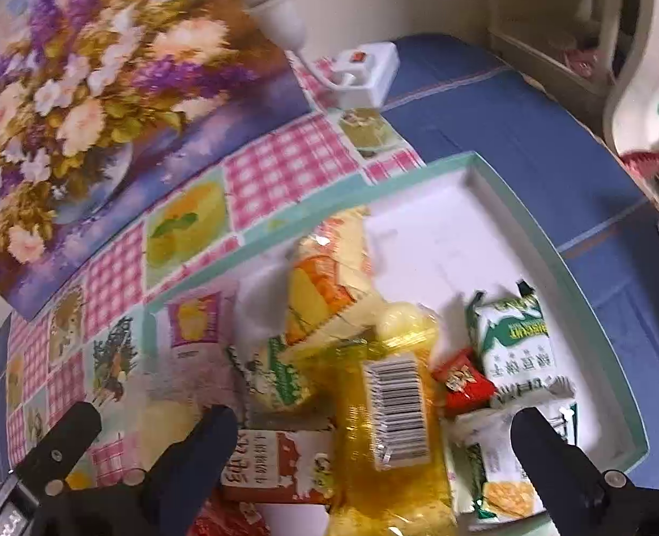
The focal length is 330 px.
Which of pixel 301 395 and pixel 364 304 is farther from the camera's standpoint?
pixel 301 395

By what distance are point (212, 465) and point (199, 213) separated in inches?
11.33

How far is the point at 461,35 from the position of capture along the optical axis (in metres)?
0.393

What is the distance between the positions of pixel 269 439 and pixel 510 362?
5.21 inches

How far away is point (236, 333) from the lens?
0.753 ft

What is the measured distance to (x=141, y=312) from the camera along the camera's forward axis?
29.1 centimetres

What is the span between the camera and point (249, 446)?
0.151 meters

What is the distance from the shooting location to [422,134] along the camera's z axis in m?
0.279

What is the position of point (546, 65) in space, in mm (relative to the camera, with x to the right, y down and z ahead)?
(263, -277, 299)

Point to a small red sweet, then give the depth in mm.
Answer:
[459,380], 149 mm

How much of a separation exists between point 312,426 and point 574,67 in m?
0.579

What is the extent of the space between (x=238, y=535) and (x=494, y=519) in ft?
0.471

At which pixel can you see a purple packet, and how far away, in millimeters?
[194,316], 208 millimeters

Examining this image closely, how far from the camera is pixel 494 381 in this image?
143mm

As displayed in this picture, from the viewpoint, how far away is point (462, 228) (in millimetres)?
219

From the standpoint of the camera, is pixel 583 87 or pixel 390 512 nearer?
pixel 390 512

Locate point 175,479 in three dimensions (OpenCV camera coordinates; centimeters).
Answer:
(-4.0, 5.0, 6.3)

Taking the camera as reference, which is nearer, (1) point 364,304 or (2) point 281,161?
(1) point 364,304

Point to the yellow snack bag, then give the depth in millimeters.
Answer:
(393, 447), 113 millimeters

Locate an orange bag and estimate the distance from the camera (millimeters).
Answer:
[323, 292], 164 millimeters

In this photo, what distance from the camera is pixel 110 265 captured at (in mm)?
352
